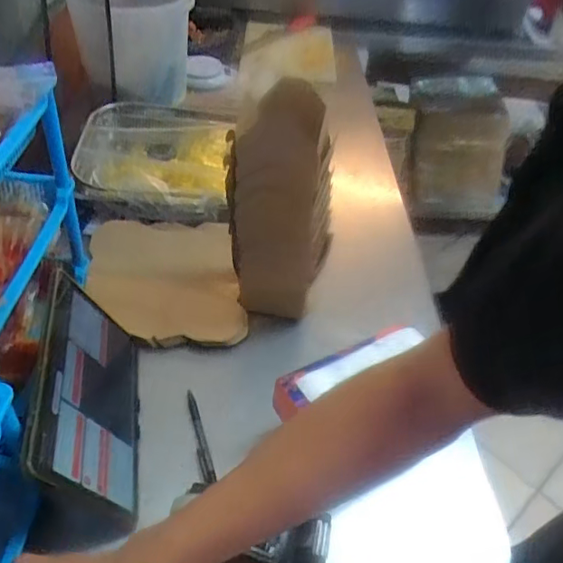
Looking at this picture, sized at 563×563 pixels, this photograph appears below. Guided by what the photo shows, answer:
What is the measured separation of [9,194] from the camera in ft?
2.226

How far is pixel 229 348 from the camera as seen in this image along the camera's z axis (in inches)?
30.16

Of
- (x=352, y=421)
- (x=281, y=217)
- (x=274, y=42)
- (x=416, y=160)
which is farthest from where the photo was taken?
(x=416, y=160)

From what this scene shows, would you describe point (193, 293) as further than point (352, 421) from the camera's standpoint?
Yes

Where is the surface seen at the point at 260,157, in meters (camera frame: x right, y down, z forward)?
(-0.024, -0.143, 0.625)

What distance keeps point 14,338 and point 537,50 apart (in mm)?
1812

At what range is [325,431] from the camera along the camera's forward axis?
1.299ft

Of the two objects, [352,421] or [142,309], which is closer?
[352,421]

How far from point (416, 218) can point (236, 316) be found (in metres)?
1.593

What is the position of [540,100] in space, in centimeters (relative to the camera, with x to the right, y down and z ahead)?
(114.2, -79.6, 239.1)

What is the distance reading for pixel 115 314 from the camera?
761 millimetres

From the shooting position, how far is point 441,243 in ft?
7.855

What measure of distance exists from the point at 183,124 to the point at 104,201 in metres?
0.281

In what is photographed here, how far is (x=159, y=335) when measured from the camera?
30.07 inches

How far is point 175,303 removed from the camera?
80.8cm

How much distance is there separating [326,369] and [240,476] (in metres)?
0.250

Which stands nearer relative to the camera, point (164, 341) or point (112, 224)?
point (164, 341)

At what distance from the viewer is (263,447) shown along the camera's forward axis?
1.309 ft

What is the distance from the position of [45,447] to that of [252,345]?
33.1cm

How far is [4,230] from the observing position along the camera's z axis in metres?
0.611

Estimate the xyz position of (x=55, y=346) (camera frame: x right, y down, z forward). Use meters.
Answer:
(-0.238, 0.068, 0.571)

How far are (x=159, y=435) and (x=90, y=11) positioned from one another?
2.508ft

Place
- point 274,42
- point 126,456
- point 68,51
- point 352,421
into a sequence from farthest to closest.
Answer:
point 274,42, point 68,51, point 126,456, point 352,421
